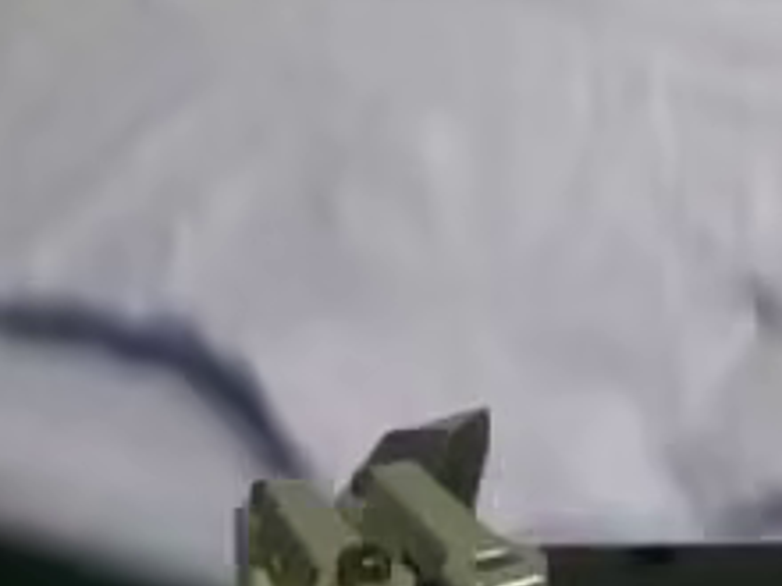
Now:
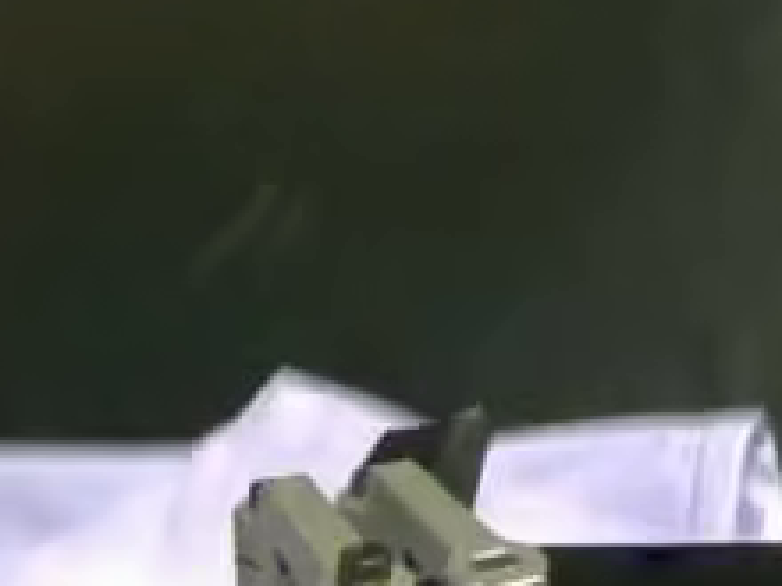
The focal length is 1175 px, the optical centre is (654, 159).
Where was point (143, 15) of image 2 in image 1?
out of view
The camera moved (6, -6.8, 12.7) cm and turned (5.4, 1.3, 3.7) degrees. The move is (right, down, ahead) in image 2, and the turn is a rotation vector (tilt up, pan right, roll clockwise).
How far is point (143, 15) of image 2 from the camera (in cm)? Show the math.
Match in image 1: out of view, so can't triangulate
Depth by eye ≈ 53.4 cm
